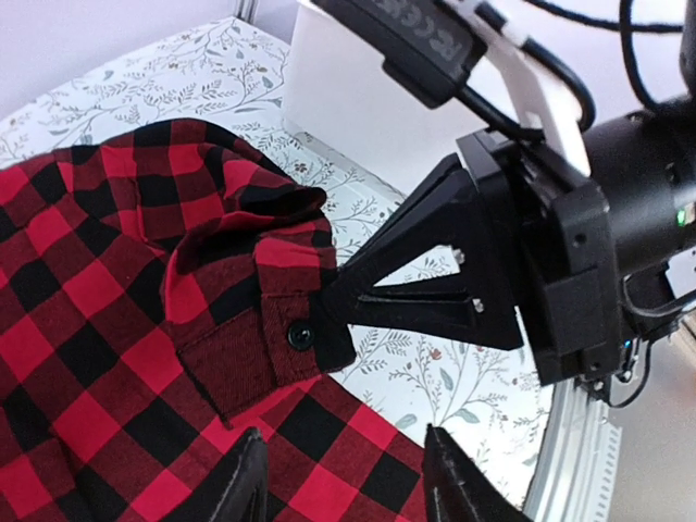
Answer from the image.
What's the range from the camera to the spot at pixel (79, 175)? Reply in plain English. The spot at pixel (79, 175) sits about 286 mm away.
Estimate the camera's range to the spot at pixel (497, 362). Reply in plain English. Close to 350 mm.
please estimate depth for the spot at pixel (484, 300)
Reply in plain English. Close to 116 mm.
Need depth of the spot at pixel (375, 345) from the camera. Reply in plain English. The depth is 316 mm.
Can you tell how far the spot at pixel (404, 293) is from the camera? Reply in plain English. 149 mm, roughly.
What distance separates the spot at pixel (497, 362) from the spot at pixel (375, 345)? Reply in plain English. About 139 mm apart.
